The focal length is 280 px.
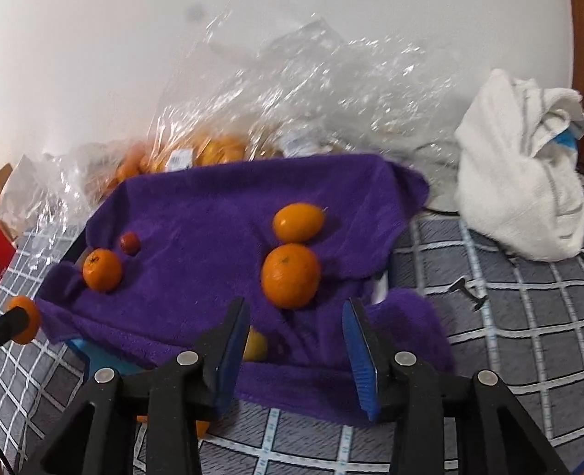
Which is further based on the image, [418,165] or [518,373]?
[418,165]

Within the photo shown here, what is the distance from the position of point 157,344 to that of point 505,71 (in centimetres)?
51.6

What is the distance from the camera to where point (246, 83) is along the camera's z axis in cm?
34.9

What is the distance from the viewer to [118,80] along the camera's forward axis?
1.287ft

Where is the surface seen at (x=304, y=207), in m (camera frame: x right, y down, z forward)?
(0.010, -0.024, 0.222)

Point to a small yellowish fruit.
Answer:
[255, 344]

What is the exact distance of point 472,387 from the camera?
0.062 metres

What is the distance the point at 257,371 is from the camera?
12.9 centimetres

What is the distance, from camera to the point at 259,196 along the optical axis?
0.939 feet

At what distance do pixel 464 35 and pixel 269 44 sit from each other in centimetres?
27.8

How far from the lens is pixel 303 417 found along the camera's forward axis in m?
0.136

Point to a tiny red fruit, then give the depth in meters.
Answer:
[130, 243], 0.257 meters

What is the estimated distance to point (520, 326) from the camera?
0.441ft

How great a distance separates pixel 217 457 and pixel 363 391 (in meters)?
0.112

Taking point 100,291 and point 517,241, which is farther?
point 100,291

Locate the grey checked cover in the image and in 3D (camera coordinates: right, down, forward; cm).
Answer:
[521,333], at (14.8, 6.3, 13.1)

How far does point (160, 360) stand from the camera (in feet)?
0.478

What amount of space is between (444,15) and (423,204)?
0.935 feet

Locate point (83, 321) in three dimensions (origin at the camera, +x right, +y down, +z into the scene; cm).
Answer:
(-16.1, 6.6, 16.9)

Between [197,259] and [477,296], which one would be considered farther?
[197,259]
